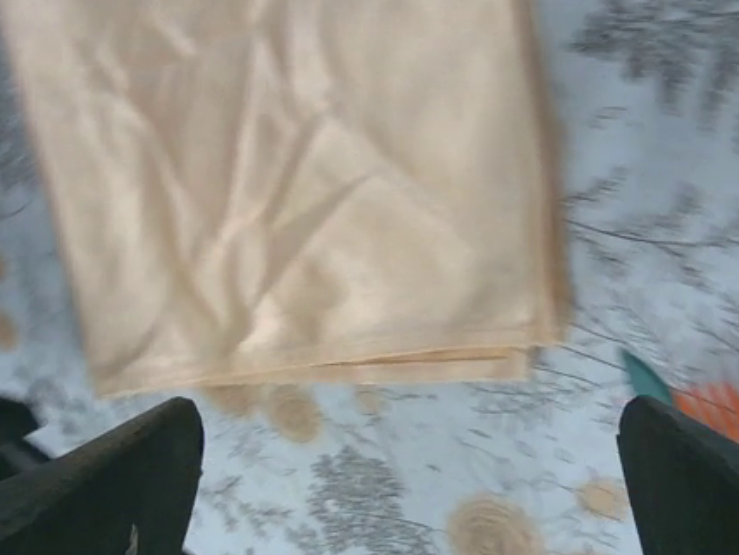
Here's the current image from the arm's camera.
distance from the surface at 314,517 to the surface at 245,340 (inches): 3.5
the surface at 316,359 distance from viewpoint (inches): 12.7
d(the surface at 316,359, the surface at 715,507) (inches): 9.3
